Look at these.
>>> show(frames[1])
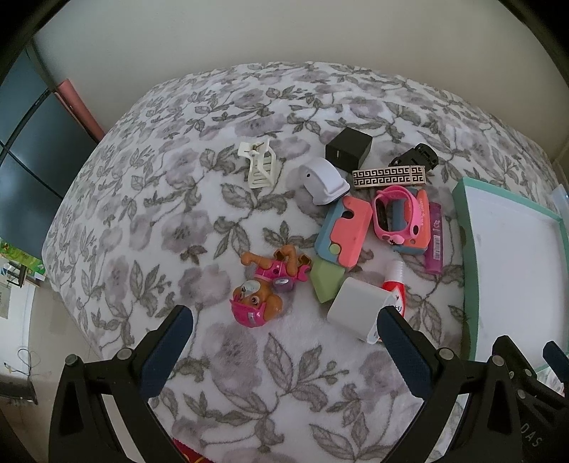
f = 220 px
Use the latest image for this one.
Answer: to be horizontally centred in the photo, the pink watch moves left.
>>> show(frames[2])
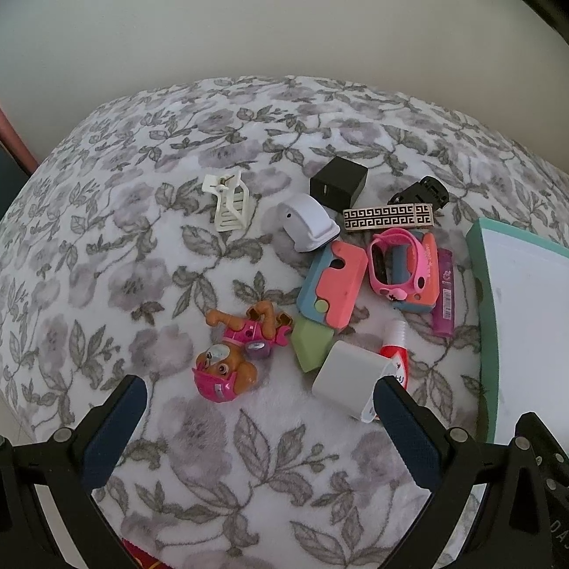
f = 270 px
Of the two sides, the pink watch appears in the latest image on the right.
